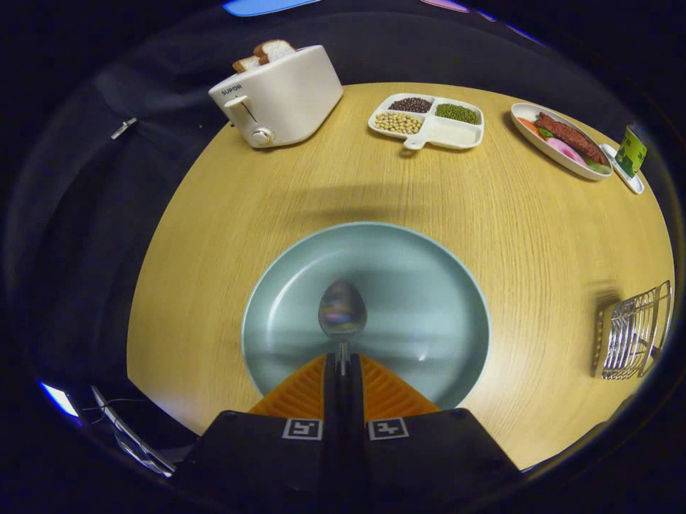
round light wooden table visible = yes
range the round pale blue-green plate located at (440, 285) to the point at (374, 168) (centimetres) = 17
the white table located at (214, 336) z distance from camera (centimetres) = white table not found
